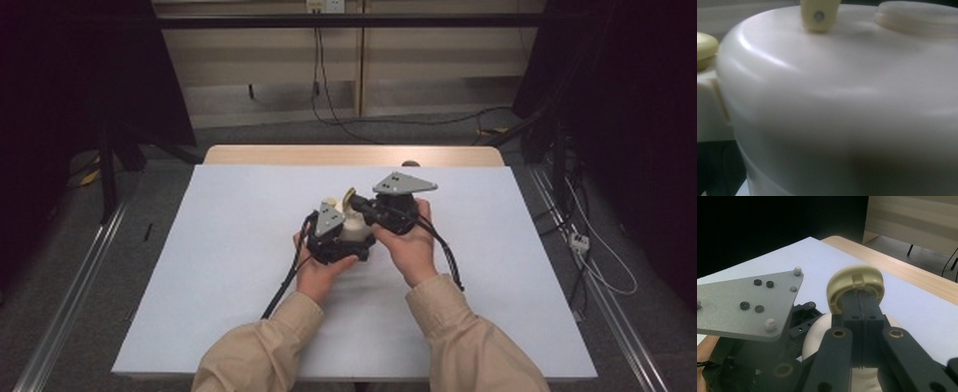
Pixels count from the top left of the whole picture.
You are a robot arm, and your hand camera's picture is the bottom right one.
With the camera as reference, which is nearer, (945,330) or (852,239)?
(945,330)

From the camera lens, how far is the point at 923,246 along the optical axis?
1.348m

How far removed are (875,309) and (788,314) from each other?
0.045 m

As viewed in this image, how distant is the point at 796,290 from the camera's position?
0.111 metres

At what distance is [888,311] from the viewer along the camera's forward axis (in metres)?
0.295

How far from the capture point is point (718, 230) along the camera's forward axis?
2.273 feet

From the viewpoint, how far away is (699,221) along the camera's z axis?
25.26 inches

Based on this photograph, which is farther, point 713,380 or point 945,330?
point 945,330

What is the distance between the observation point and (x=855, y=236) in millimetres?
1358

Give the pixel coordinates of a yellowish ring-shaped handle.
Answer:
[855,288]

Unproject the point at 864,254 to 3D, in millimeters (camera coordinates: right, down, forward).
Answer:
(104, -108, 489)

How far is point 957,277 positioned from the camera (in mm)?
1420

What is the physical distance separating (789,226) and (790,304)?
0.890 m

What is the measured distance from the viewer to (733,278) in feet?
1.309

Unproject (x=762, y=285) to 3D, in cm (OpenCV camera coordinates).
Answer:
(-3.8, -0.5, 10.7)

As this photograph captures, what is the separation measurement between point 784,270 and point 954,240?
1293mm

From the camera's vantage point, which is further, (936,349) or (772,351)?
(936,349)

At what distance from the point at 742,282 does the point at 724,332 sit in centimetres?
3.6
